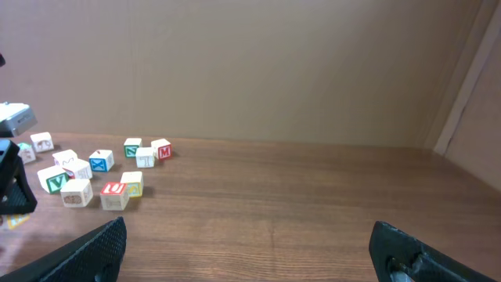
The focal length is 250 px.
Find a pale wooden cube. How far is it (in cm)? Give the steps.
Location: (77, 194)
Edge pixels: (76, 179), (76, 207)
Apparent size = 207 − 179 = 28 px
Physical size ≈ 4.1 cm
Depth = focal length × physical size ÷ apparent size = 250 × 4.1 ÷ 28 = 36.6 cm
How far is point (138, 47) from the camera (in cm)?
54.8
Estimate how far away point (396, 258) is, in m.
0.079
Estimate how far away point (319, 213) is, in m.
0.410
